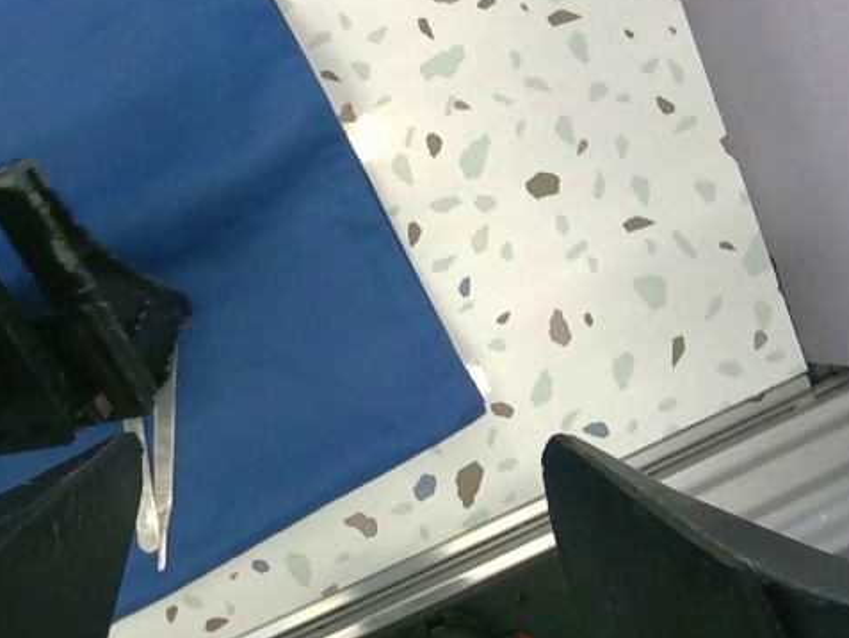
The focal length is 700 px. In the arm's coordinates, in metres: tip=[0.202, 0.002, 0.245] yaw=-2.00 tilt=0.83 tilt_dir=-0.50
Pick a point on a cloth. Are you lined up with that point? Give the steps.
Cloth: at (130, 59)
Going straight down, the gripper lands at: (316, 382)
Gap right in the picture: about -0.094 m
Gap up in the picture: about 0.164 m
Picture right, in the arm's axes = (cos(yaw), sin(yaw)) = (cos(-2.00), sin(-2.00)) = (-0.416, -0.909)
Picture up, in the arm's axes = (-sin(yaw), cos(yaw)) = (0.909, -0.416)
Move = gap right * picture right + gap up * picture up = -0.094 * (-0.416, -0.909) + 0.164 * (0.909, -0.416) = (0.188, 0.017) m
Goal = tip + move = (0.202, 0.002) + (0.188, 0.017) = (0.390, 0.019) m
Distance to move = sqrt(0.188^2 + 0.017^2) = 0.189 m
Lined up (within 0.02 m)? 0.189 >= 0.02, so no
